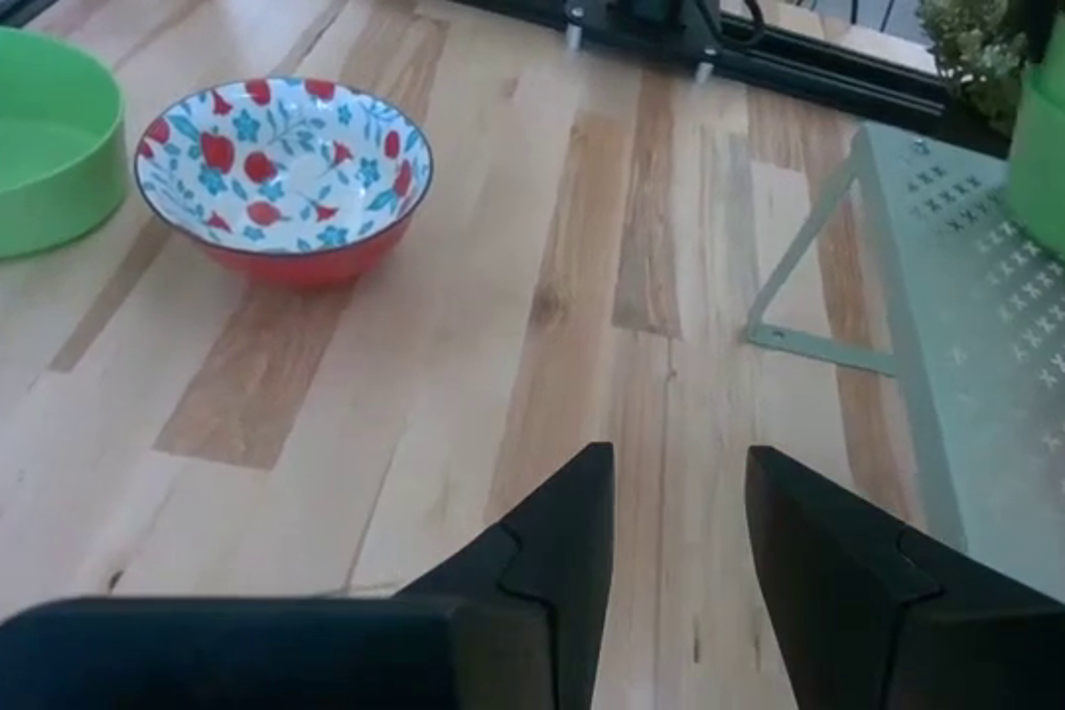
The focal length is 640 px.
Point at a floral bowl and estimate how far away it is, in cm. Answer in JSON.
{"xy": [283, 160], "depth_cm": 32.7}
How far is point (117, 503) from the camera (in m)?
0.237
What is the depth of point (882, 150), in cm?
24.9
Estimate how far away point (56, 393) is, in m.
0.254
